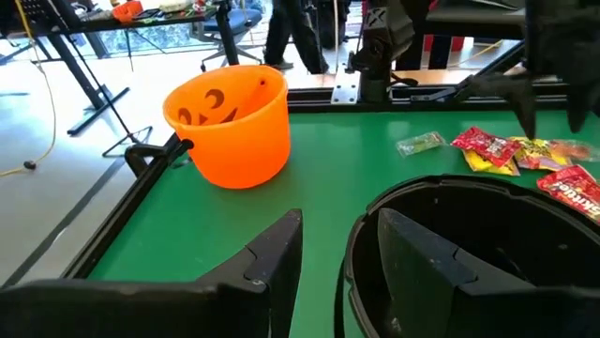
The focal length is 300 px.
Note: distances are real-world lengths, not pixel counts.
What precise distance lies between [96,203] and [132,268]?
164.9cm

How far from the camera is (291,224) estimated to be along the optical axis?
0.091m

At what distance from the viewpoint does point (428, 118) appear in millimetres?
536

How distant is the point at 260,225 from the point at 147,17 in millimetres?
1783

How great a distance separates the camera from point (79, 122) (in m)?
2.407

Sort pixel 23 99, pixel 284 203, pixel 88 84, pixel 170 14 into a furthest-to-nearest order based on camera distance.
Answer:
pixel 23 99
pixel 88 84
pixel 170 14
pixel 284 203

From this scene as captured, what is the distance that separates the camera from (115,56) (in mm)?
3381

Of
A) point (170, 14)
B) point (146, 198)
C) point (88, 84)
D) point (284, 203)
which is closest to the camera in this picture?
point (284, 203)

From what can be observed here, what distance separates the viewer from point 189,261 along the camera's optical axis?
37.7cm

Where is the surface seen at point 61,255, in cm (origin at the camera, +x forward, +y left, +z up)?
(146.6, 117.8, -40.9)

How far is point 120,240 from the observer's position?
16.38 inches

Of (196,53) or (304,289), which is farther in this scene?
(196,53)

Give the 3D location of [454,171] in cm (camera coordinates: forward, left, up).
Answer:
(43.6, -21.8, 0.1)

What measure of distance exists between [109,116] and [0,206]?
3.095 ft

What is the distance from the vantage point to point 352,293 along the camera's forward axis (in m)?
0.190

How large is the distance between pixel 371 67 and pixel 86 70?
2.894m

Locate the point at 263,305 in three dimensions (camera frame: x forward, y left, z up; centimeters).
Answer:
(6.0, 0.8, -2.7)

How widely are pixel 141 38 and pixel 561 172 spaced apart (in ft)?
12.314

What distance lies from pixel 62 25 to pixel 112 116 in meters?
0.831

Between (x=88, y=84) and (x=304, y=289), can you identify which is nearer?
(x=304, y=289)

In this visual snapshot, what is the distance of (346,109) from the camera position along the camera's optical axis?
581 mm

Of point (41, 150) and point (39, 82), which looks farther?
point (39, 82)

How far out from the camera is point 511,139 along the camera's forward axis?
1.540ft
